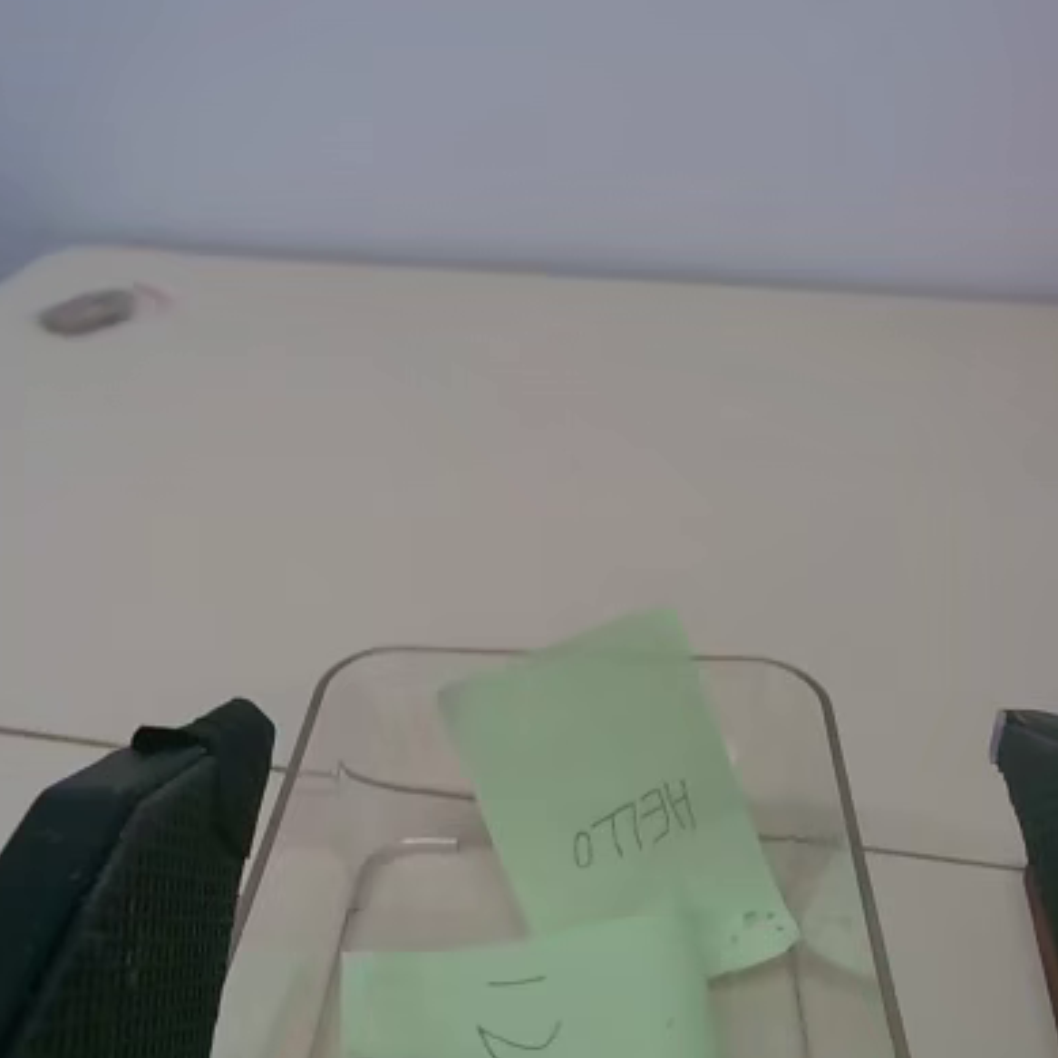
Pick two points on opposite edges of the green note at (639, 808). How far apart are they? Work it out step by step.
True size ≈ 5.0 cm
Endpoints: (501, 860), (736, 773)
Size in pixels = √((736 − 501)² + (860 − 773)²) = 251 px
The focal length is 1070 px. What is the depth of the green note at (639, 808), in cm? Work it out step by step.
Distance from the camera = focal length × true size ÷ size in pixels = 1070 × 5.0 ÷ 251 = 21.3 cm
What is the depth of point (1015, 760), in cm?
9.7
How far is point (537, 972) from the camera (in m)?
0.198
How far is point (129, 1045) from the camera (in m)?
0.069
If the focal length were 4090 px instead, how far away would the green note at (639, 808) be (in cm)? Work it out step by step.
Distance from the camera = focal length × true size ÷ size in pixels = 4090 × 5.0 ÷ 251 = 81.5 cm
